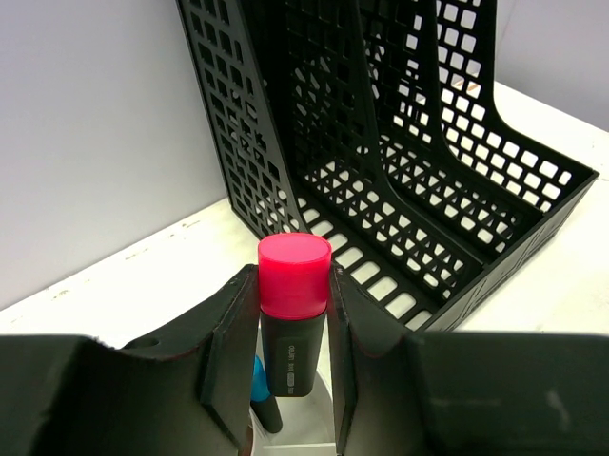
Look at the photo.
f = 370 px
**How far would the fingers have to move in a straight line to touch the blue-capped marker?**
9.3 centimeters

